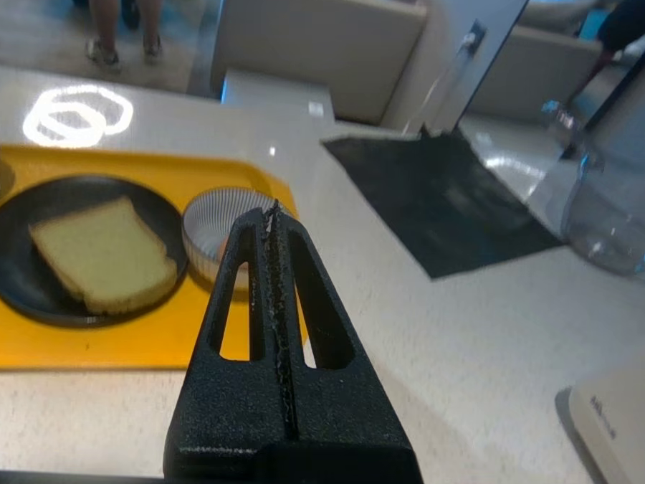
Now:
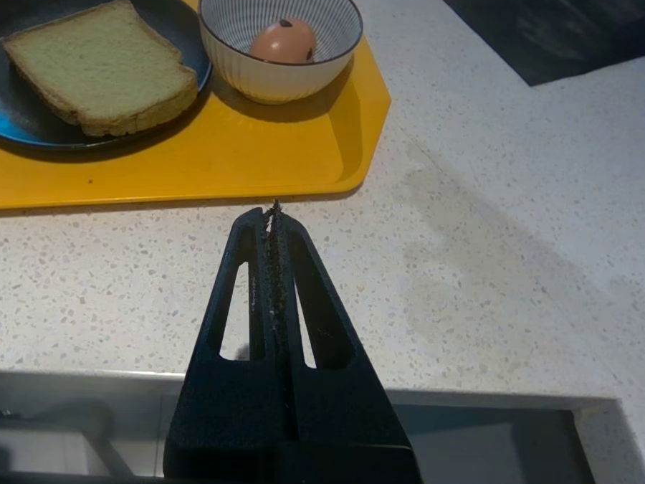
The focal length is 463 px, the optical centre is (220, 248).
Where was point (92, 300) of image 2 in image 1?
[81, 449]
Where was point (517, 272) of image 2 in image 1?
[415, 437]
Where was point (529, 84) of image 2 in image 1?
[432, 277]
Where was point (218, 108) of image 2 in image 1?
[191, 290]
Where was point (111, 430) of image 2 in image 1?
out of view
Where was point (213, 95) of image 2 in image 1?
[188, 278]
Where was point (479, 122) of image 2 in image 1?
[392, 308]
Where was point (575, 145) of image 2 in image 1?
[464, 330]
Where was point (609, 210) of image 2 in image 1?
[487, 387]
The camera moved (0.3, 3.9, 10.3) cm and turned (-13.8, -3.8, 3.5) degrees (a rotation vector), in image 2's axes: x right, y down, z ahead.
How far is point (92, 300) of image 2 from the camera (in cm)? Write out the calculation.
In image 1: (81, 449)
Lens distortion: small
Corrected for the turn = (81, 449) rotated by (13.8, 3.8, -3.5) degrees = (131, 331)
Parallax in x = 131 - 92 = 39 px
Pixels from centre = 131 - 220 = -89 px
Depth = (focal length × move right - pixels from centre × move ahead) / parallax = (463 × 0.3 - (-89) × 10.3) / 39 = (138.9 - (-916.7)) / 39 = 1055.6 / 39 = 27.1 cm
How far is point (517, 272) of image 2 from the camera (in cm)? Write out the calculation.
In image 1: (415, 437)
Lens distortion: small
Corrected for the turn = (415, 437) rotated by (13.8, 3.8, -3.5) degrees = (446, 308)
Parallax in x = 446 - 517 = -71 px
Pixels from centre = 446 - 220 = 226 px
Depth = (focal length × move right - pixels from centre × move ahead) / parallax = (463 × 0.3 - 226 × 10.3) / (-71) = (138.9 - 2327.8) / (-71) = -2188.9 / (-71) = 30.8 cm
